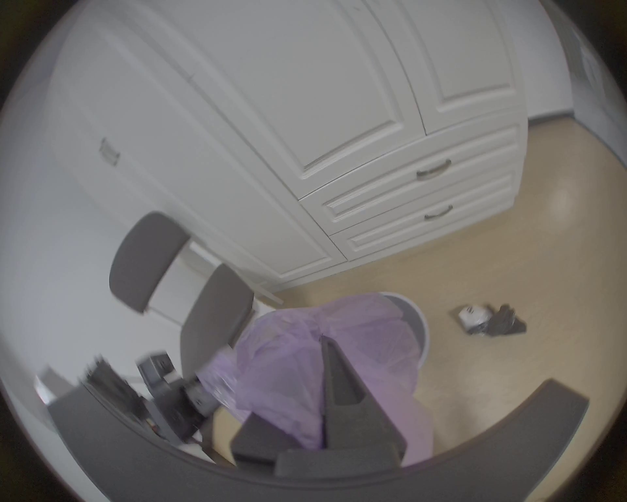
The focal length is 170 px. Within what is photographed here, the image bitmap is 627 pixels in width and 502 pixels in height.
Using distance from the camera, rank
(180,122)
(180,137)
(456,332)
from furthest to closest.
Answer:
1. (456,332)
2. (180,137)
3. (180,122)

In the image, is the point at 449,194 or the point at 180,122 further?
the point at 449,194

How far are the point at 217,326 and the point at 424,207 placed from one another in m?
0.732

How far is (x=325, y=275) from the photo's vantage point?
2.750 feet

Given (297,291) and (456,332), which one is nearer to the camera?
(456,332)

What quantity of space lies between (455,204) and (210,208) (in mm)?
853

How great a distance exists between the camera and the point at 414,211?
1.681 feet

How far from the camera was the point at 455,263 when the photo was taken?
1.717 feet

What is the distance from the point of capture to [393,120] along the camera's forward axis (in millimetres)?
313

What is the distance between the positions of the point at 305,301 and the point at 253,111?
0.804 metres

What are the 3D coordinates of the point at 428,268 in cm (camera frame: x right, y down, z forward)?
(45.1, 6.5, 58.2)

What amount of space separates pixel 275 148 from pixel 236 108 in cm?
13.8

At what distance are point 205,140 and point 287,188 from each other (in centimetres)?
26.5

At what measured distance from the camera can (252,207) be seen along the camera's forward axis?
1.712 ft

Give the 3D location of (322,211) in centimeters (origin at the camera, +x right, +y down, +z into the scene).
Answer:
(3.1, -12.8, 53.4)

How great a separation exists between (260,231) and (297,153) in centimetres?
32.0

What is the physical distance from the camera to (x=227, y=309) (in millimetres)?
412

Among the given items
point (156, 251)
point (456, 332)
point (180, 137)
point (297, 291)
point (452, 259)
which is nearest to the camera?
point (180, 137)

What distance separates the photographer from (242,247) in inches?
26.78

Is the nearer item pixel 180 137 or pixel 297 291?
pixel 180 137

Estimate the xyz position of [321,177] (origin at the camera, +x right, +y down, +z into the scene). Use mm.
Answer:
(23, -204, 445)

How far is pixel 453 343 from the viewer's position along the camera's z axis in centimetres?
40.1

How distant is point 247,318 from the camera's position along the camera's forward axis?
39.1cm
